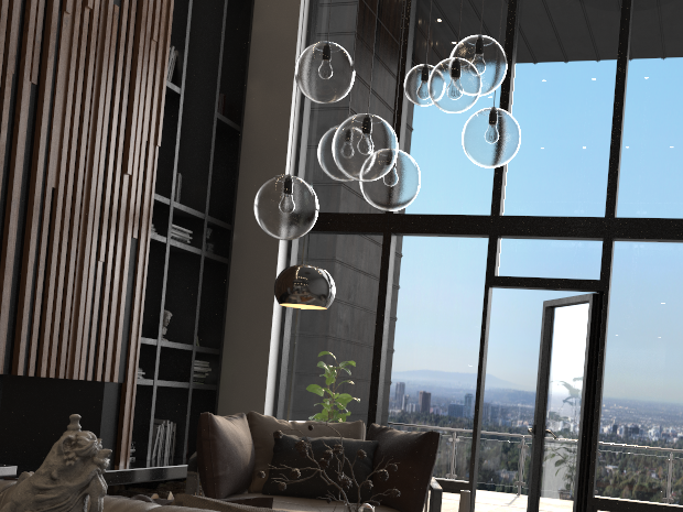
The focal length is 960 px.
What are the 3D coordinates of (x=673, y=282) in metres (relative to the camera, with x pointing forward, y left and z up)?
(6.97, -2.41, -0.19)

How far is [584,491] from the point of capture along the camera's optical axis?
22.7 feet

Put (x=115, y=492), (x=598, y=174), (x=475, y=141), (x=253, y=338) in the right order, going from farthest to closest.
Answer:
1. (x=253, y=338)
2. (x=598, y=174)
3. (x=115, y=492)
4. (x=475, y=141)

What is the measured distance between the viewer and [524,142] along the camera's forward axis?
7550mm

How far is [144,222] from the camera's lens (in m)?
6.51

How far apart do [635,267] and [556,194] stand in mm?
815

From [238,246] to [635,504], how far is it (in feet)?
12.2

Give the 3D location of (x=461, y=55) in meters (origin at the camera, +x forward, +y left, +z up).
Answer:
(3.66, -0.44, 0.73)

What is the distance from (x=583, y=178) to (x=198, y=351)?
325 cm

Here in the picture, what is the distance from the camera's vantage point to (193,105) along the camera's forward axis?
7789mm

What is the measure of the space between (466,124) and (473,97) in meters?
0.53

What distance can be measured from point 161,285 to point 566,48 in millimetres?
3556

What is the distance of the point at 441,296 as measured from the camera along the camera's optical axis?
24.9ft

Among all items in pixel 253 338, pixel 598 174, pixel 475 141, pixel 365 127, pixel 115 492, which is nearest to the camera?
pixel 365 127

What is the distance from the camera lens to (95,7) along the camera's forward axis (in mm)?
5995

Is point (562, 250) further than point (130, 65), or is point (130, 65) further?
point (562, 250)

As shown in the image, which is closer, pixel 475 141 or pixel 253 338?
pixel 475 141

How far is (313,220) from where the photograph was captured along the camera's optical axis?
3.57 m

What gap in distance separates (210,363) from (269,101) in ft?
7.22

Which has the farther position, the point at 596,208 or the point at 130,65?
the point at 596,208

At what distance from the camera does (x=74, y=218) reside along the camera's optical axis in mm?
5808

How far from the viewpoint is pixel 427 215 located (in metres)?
7.62

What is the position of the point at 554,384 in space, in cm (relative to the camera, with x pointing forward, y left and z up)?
(763, -171, -103)
